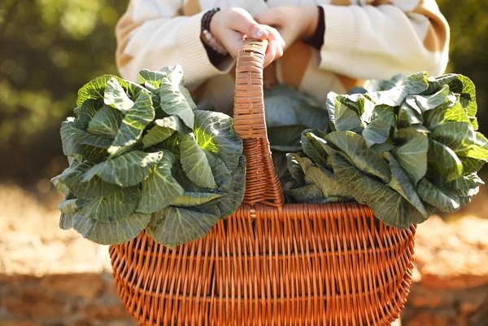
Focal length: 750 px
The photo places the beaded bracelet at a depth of 1175 millimetres.
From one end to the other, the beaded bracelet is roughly 69 millimetres.
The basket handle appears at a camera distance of 964 millimetres.
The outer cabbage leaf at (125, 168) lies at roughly 898 millimetres from the camera.
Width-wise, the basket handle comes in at 38 millimetres.
